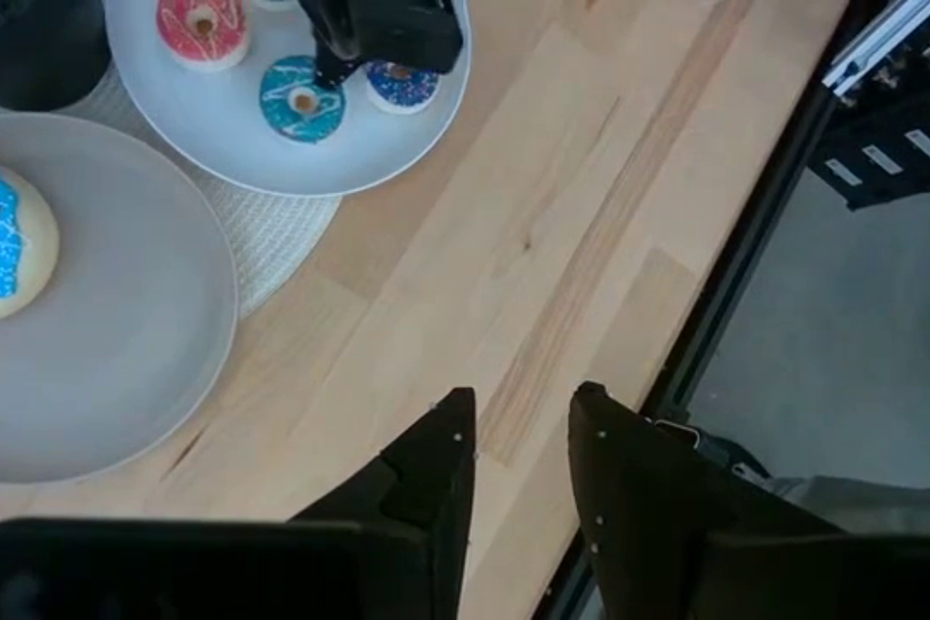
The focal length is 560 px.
If the sprinkled blue donut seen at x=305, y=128 were removed, would the number of items to the right of the gripper, from the camera's view, go down?
Options: yes | no
no
Suppose a robot must pull the grey plate seen at x=42, y=395, not push it, so it lines up with the image centre. Which side of the grey plate seen at x=42, y=395 should the gripper hold, right or left?
Options: right | left
right
